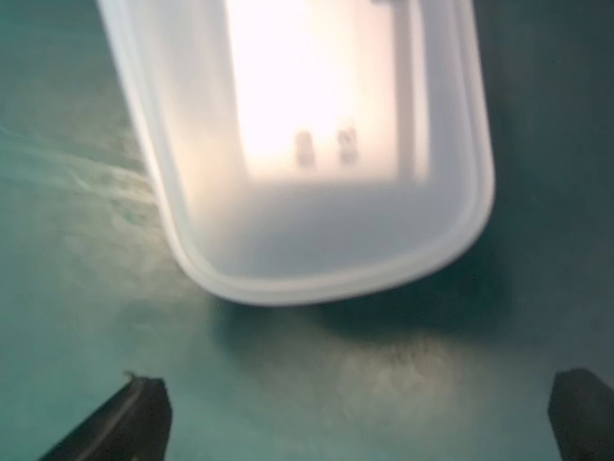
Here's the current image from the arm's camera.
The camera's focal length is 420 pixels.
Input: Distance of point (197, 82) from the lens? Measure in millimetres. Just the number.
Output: 102
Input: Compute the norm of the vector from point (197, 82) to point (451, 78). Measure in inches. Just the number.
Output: 2.4
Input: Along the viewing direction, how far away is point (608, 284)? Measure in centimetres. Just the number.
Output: 10.5
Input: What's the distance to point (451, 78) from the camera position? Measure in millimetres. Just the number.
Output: 95
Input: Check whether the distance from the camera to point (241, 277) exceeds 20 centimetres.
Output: No.
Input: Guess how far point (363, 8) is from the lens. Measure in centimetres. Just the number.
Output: 9.3
